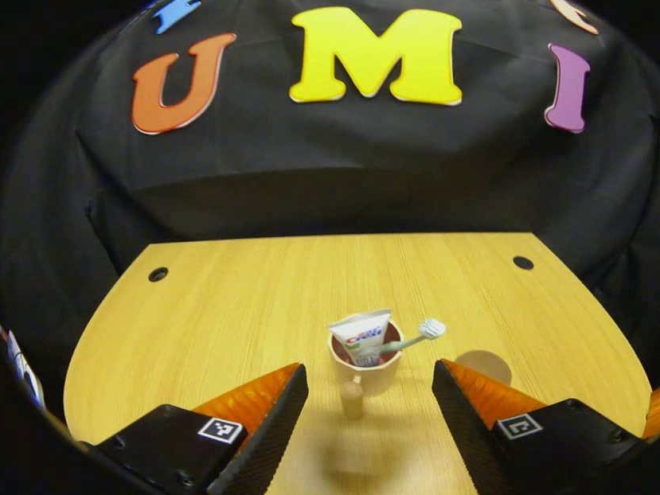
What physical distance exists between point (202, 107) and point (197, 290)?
0.427 meters

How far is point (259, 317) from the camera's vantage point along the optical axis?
39.0cm

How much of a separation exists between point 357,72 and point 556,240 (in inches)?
27.51

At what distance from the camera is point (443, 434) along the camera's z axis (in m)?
0.196

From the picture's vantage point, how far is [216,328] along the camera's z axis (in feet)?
1.213

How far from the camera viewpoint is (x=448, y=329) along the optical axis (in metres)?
0.335

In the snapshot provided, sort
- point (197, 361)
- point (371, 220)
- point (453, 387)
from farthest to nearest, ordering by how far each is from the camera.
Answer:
point (371, 220)
point (197, 361)
point (453, 387)

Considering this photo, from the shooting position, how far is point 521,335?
0.297 metres

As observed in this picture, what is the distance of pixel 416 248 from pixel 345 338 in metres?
0.399

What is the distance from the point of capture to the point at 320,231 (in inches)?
22.81

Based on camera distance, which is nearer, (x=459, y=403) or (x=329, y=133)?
(x=459, y=403)

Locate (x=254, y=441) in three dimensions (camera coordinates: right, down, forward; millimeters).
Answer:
(-32, 78, 63)

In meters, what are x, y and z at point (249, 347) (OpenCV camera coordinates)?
(-0.124, 0.163, 0.337)

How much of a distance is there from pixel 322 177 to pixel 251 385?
45.7cm

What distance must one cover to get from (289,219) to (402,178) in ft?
0.862

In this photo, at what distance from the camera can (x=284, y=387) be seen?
0.111 meters

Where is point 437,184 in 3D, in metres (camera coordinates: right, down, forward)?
(0.223, -0.157, 0.493)

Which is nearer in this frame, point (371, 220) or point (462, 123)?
point (462, 123)

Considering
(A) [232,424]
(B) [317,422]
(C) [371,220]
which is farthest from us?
(C) [371,220]

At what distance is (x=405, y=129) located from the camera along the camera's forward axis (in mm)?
430

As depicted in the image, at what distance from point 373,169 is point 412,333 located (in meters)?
0.351

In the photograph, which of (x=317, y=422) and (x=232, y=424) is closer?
(x=232, y=424)

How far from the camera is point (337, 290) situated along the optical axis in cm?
43.4
